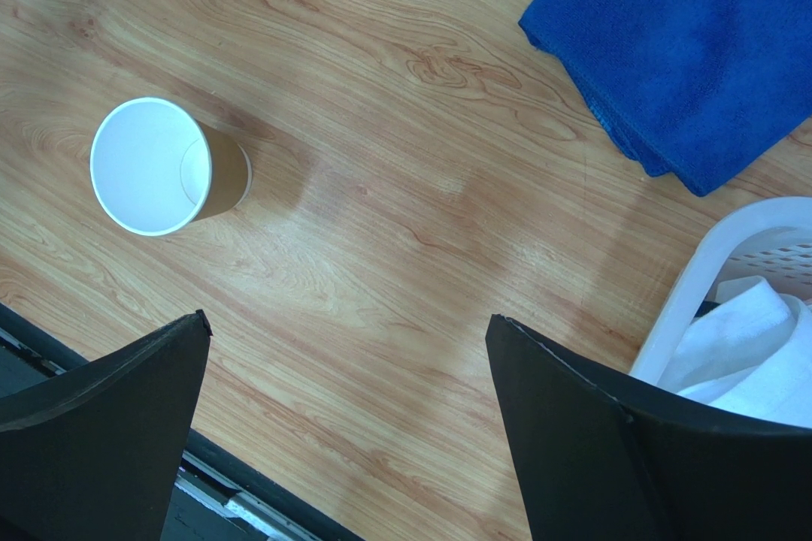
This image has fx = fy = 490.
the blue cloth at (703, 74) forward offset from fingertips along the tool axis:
0.190 meters.
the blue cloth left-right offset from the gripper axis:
0.212 meters right.
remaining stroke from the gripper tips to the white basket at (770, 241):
0.089 meters.
